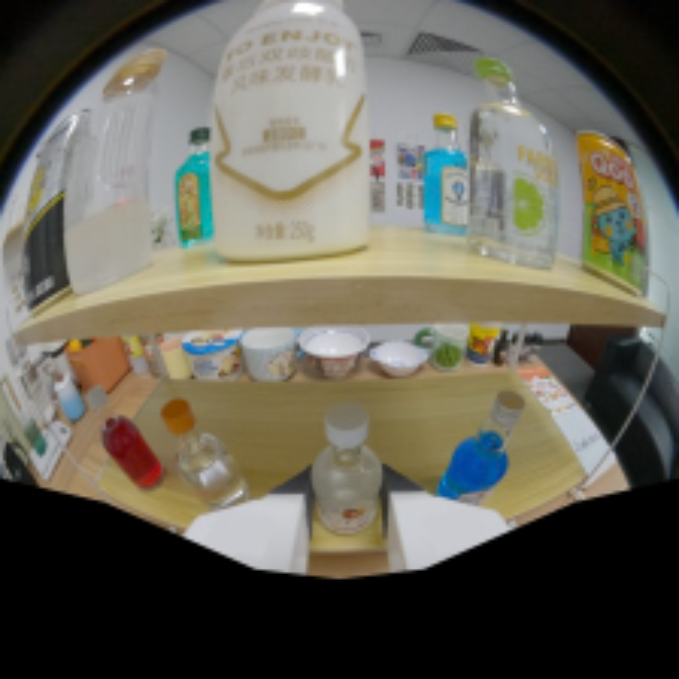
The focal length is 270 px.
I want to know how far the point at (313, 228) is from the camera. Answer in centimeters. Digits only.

6.2

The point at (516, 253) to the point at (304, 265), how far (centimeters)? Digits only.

6.9

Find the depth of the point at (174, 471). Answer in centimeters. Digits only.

17.9

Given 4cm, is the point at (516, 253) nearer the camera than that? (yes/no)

No.

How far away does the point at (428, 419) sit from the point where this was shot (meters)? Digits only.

0.241

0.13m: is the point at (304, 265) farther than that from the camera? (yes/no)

No.

